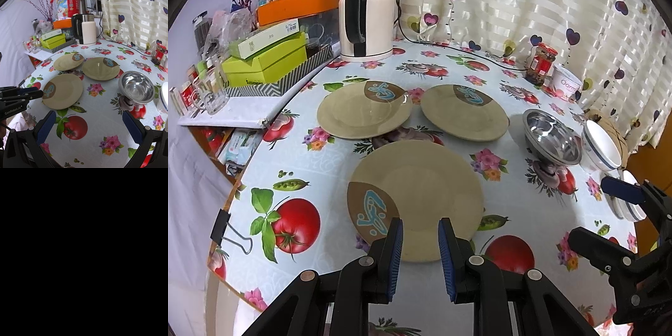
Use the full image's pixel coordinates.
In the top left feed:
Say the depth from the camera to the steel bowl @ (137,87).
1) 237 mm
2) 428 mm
1) 237 mm
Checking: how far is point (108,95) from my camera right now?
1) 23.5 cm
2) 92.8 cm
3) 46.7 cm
1) 23.5 cm
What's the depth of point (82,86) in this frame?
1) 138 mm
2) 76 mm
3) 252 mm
3) 252 mm
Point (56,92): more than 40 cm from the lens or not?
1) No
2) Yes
1) No
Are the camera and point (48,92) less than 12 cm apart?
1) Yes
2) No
2) No
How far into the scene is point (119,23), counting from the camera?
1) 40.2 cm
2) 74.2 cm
1) 40.2 cm
